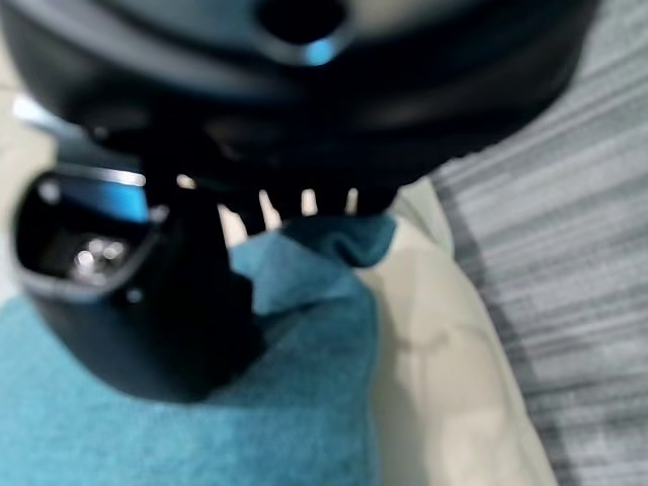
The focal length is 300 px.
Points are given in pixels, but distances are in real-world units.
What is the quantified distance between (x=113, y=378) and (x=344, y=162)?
7.3 centimetres

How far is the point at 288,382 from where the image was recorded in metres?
0.093

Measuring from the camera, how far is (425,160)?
2.57 inches

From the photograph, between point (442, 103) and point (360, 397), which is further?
point (360, 397)

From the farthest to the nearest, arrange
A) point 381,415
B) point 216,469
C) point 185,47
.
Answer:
point 381,415 → point 216,469 → point 185,47

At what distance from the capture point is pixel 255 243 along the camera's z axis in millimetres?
117

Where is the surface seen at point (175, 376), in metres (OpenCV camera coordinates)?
(-0.036, 0.030, 0.075)

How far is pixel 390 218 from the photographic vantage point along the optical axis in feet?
0.368

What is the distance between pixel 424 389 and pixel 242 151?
0.138 meters

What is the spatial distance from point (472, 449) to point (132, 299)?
153 mm

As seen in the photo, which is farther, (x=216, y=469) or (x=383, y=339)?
(x=383, y=339)

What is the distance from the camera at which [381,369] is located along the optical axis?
0.520 ft

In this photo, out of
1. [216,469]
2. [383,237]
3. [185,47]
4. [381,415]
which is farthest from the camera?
[381,415]

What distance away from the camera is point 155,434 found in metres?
0.098

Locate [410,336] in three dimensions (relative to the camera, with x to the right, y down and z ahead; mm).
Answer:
(47, 45, 165)

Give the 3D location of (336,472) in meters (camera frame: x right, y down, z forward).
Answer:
(0.004, 0.064, 0.090)

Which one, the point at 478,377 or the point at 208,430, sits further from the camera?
the point at 478,377

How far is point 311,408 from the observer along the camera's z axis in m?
0.091

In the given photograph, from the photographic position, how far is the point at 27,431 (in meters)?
0.107

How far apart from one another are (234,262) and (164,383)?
4.9 centimetres

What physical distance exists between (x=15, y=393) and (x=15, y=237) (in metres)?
0.102

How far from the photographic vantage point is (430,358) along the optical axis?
159 millimetres
